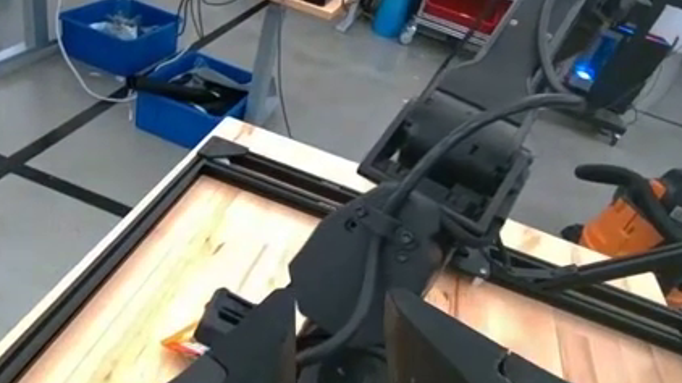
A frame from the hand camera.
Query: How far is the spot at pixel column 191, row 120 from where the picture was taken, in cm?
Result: around 223.0 centimeters
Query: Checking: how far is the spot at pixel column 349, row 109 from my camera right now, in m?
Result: around 3.101 meters
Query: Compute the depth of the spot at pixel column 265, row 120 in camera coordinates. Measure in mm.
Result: around 2556 millimeters
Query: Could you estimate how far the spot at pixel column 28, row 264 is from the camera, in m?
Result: around 1.532 meters
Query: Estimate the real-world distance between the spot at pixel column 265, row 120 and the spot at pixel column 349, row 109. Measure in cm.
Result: around 69.7 centimeters
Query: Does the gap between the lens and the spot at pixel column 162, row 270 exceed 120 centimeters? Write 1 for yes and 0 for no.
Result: 0
